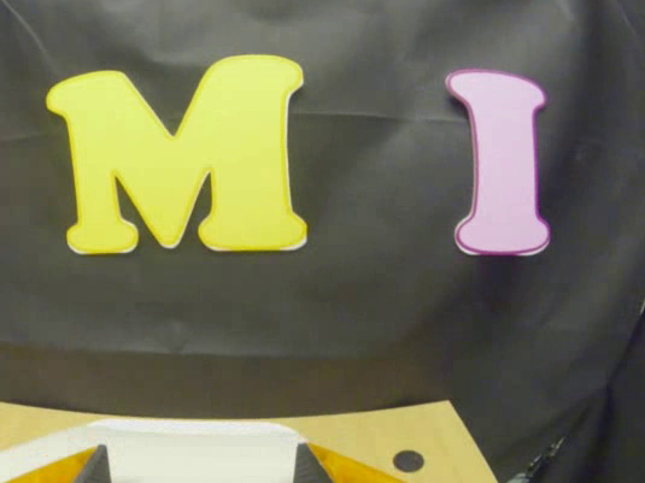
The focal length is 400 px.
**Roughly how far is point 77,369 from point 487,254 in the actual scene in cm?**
About 68.7 cm

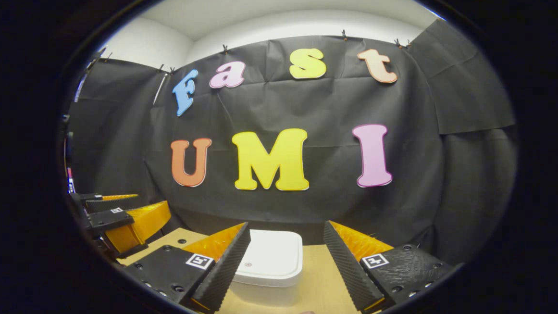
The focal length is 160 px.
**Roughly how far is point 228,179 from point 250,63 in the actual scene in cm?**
About 77.0 cm

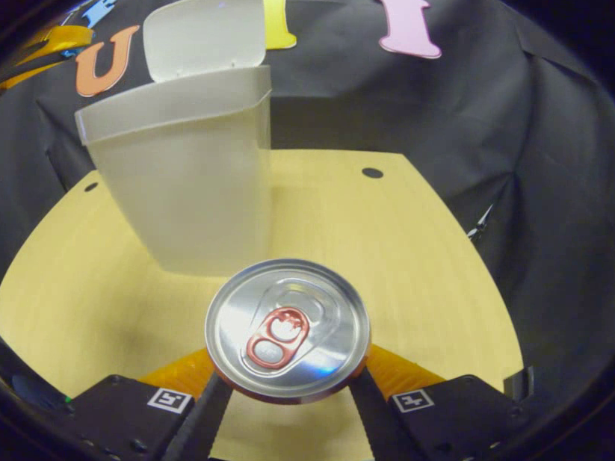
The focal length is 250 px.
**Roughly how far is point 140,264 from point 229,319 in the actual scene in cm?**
About 33.4 cm

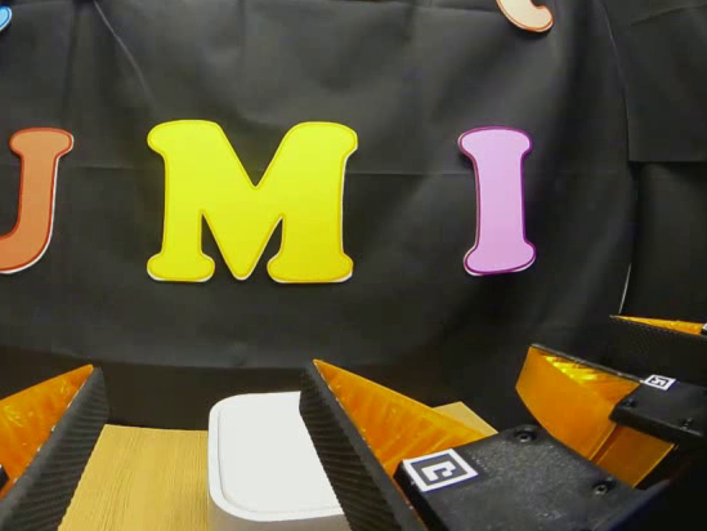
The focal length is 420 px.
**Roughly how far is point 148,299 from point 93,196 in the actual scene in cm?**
About 20.3 cm

